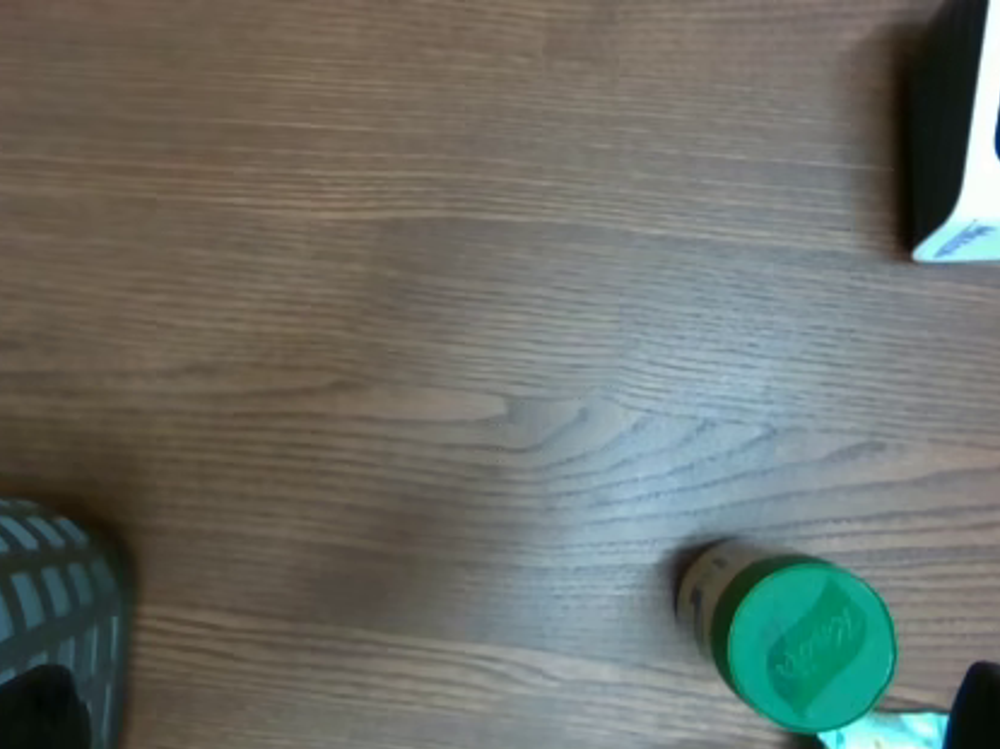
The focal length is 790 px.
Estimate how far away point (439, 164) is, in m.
0.391
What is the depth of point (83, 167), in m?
0.398
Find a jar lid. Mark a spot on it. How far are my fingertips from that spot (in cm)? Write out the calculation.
Where the fingertips would meet: at (459, 712), depth ≈ 9.5 cm
Jar lid: at (810, 639), depth ≈ 29.7 cm
Forward = object depth − fingertip depth = 29.7 − 9.5 = 20.2 cm
Right of the fingertips ≈ 13.2 cm
Down from the fingertips ≈ 4.4 cm
Distance = √(forward² + right² + down²) = √(20.2² + 13.2² + 4.4²) = 24.5 cm
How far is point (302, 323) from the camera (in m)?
0.392
